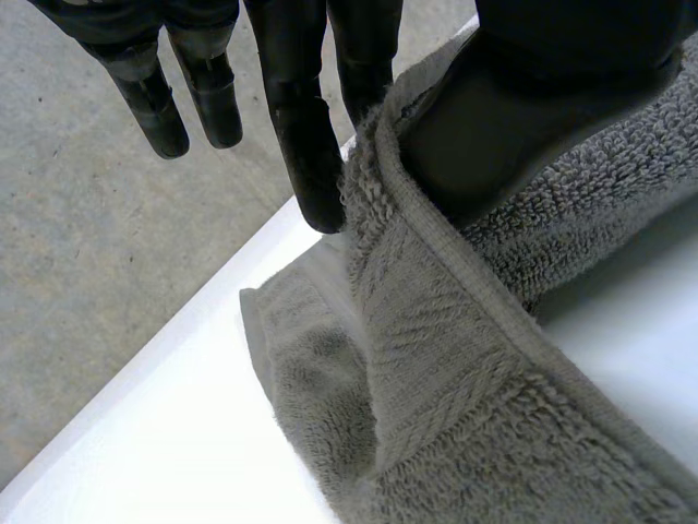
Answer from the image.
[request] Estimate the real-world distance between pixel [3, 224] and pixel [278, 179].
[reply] It comes to 375 mm.
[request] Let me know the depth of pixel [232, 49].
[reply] Depth: 662 mm.
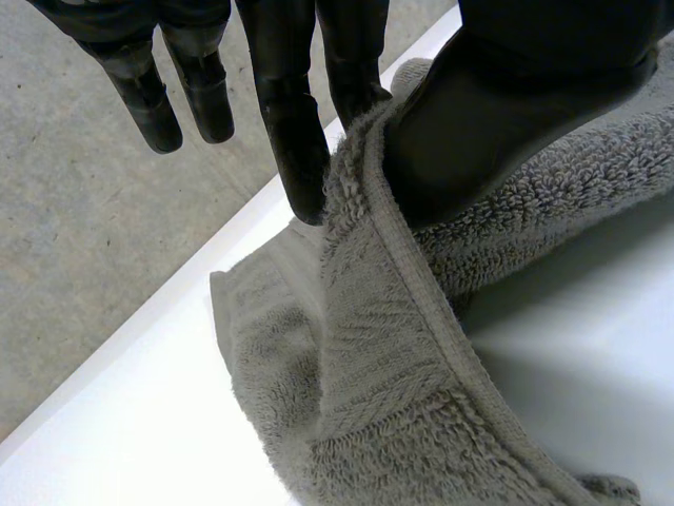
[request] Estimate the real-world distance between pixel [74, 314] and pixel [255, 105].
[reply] It comes to 434 mm.
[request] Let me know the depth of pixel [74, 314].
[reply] Depth: 592 mm.
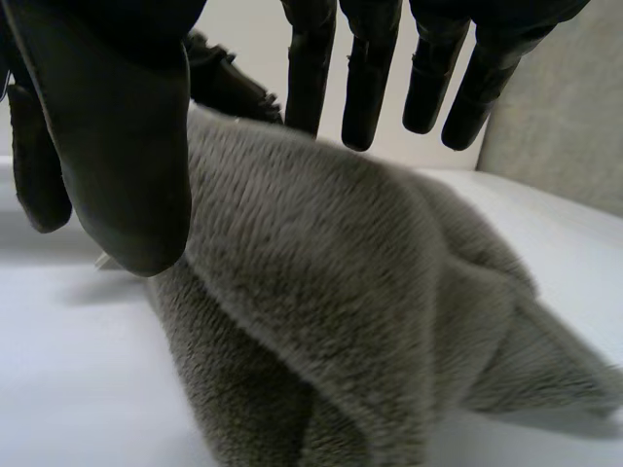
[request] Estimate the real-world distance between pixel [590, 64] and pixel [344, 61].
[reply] It comes to 394 mm.
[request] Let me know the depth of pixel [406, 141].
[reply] Depth: 742 mm.
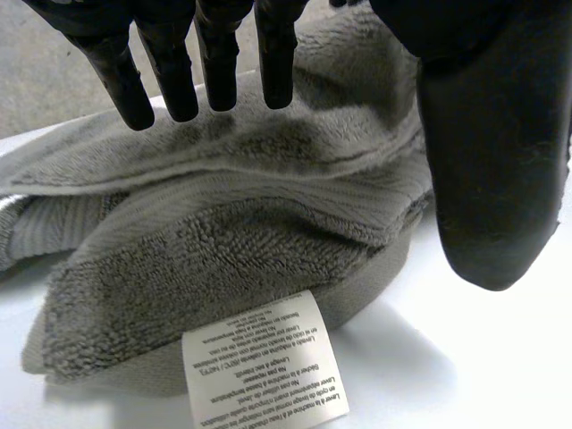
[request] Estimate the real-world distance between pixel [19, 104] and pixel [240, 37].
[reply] It comes to 410 mm.
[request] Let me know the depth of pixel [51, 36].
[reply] Depth: 558 mm.
